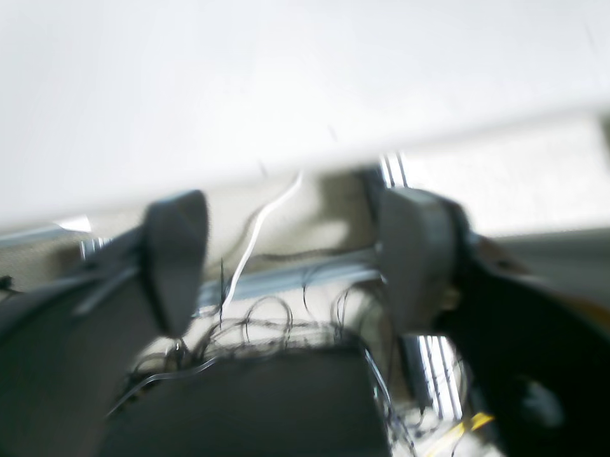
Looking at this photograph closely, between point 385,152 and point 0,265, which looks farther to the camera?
point 0,265

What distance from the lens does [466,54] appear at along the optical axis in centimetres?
15.5

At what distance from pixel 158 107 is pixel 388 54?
0.117m

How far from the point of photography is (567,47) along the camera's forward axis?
0.149m

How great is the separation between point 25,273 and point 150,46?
1119mm

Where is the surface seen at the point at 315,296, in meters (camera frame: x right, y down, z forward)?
(0.026, 0.170, 0.865)

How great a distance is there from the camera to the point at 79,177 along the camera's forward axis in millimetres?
182

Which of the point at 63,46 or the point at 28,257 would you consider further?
the point at 28,257

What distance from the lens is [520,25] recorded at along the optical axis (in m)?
0.153

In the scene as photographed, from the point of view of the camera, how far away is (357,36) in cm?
16.4

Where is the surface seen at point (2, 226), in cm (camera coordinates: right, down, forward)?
(-16.9, -0.1, 19.0)

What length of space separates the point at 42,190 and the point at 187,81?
99 millimetres

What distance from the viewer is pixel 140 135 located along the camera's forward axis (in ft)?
0.585

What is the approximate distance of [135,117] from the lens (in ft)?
0.589

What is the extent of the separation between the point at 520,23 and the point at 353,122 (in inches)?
3.33

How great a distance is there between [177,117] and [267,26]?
63 millimetres

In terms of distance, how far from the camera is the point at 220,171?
169mm

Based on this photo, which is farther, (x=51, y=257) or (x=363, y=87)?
(x=51, y=257)

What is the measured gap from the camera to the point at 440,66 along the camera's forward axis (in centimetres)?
15.7

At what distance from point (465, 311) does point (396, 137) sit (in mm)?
99

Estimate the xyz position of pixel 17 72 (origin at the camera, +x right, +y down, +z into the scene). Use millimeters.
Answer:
(-163, -88, 193)
